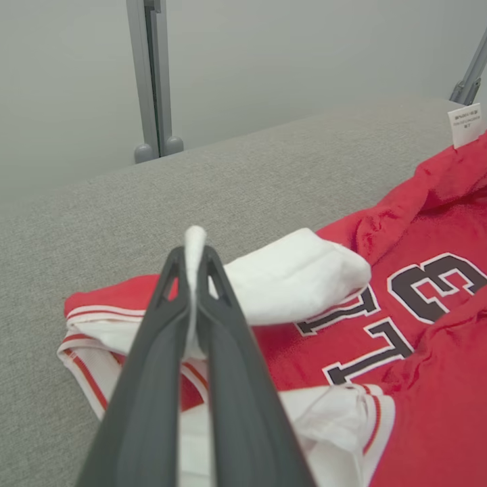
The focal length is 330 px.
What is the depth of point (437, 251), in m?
0.255
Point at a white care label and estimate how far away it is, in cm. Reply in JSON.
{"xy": [466, 117], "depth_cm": 27.0}
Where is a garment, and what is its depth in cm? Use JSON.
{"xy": [463, 333], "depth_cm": 19.6}
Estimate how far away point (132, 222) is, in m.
0.296
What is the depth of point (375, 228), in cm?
24.3
